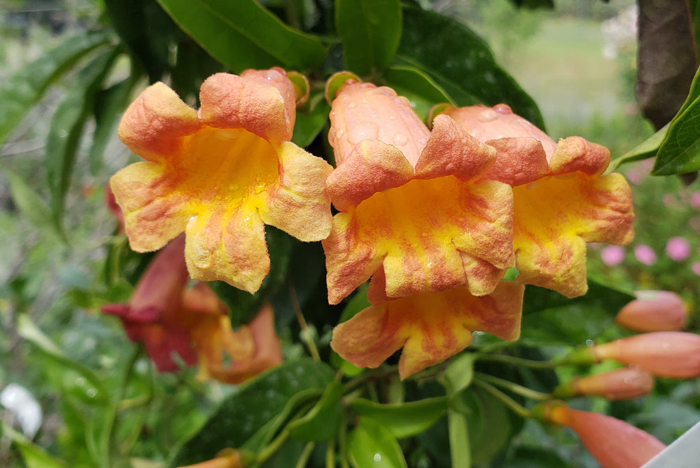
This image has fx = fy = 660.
1. Which one is less deep in the scene, the flower cluster near [381, 202] or the spot at pixel [292, 377]? Reply in plain English.
I'd say the flower cluster near [381, 202].
2. Which one is less deep in the scene, the spot at pixel [662, 29] or the green leaf near [73, 128]? Reply in plain English.
I'd say the spot at pixel [662, 29].
3. Which one is less deep in the scene, the spot at pixel [13, 91] or the spot at pixel [415, 49]? Reply in plain English.
I'd say the spot at pixel [415, 49].
4. need distance the elongated flower bud near [610, 384] to the flower cluster near [381, 202]
Reply in plain English.
Estimated: 9.4 cm.
5. Quick one: depth of the elongated flower bud near [610, 384]? Reply in plain English.
Somewhere near 17.3 cm.
6. what's the real distance the spot at pixel [292, 377] to the green leaf near [73, 128]
Reply in plain English.
Somewhere around 9.9 cm.
7. dist the spot at pixel [13, 91] to the spot at pixel [415, 49]? Reply in plain English.
Around 11.6 cm, point to point.
